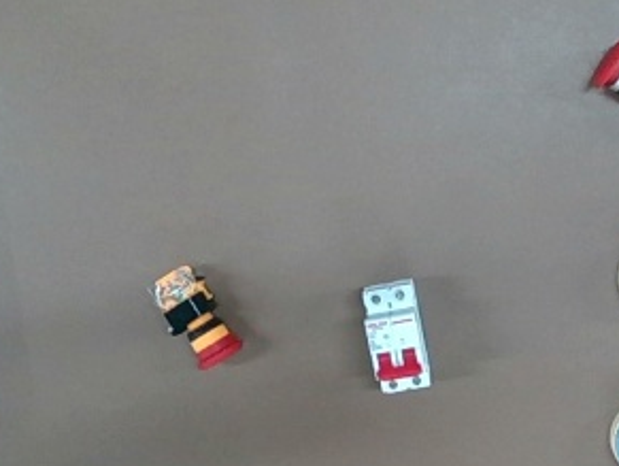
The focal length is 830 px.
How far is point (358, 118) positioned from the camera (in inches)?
24.32

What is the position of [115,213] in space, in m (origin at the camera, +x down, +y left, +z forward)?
(-0.014, 0.148, 0.653)

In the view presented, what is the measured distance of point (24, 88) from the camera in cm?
65.4

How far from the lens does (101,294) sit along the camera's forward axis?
2.172 ft

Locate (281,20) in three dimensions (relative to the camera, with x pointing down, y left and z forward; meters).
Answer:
(-0.155, 0.019, 0.619)

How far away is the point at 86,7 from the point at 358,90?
0.21 meters

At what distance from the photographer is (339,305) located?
63.4 centimetres

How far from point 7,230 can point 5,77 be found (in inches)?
4.62

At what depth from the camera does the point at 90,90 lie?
64.7cm

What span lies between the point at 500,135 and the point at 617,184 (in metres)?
0.09

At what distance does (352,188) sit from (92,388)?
0.26m

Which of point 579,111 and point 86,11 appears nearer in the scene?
point 579,111

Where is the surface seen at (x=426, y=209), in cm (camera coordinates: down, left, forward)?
(-1.7, -8.8, 61.7)

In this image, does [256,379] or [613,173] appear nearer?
[613,173]

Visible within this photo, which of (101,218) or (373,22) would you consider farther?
(101,218)

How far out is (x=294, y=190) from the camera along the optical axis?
63.0 cm

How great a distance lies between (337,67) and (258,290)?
179 mm

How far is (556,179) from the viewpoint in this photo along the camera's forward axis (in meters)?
0.60

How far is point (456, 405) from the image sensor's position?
2.061ft

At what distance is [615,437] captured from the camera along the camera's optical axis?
598 millimetres

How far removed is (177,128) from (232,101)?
4.8 centimetres
